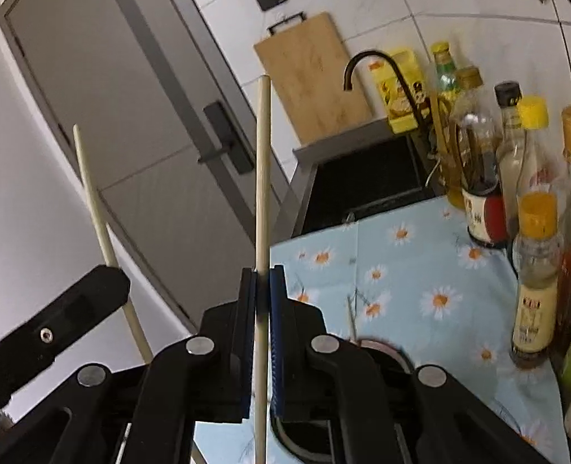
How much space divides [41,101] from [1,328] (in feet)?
3.31

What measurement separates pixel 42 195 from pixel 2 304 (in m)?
0.54

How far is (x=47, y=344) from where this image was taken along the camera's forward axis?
10.1 cm

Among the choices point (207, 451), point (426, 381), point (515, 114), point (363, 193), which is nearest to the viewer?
point (426, 381)

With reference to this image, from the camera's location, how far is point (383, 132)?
1004mm

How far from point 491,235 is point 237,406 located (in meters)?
0.49

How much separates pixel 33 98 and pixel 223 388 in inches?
67.63

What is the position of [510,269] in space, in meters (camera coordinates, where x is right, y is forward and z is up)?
(0.315, 0.411, -0.061)

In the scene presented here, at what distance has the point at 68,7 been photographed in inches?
37.56

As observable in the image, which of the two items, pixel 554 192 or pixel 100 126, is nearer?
pixel 554 192

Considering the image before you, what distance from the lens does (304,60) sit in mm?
953

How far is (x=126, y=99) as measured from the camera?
1165 millimetres

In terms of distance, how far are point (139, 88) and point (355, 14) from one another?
814mm

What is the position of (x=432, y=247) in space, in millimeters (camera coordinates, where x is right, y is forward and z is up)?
(241, 534, -30)

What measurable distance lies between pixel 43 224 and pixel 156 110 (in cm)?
72.8

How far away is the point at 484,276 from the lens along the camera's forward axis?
429mm

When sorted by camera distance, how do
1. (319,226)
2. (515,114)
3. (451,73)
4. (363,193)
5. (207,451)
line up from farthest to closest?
(363,193)
(319,226)
(451,73)
(207,451)
(515,114)

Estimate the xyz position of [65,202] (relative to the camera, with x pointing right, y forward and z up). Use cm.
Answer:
(-102.2, 137.8, 11.2)

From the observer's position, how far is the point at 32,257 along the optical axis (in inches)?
46.11

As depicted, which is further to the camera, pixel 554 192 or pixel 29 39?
pixel 29 39

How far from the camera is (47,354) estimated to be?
10.0cm

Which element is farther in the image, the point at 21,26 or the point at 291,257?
the point at 21,26

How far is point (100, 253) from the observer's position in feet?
4.98
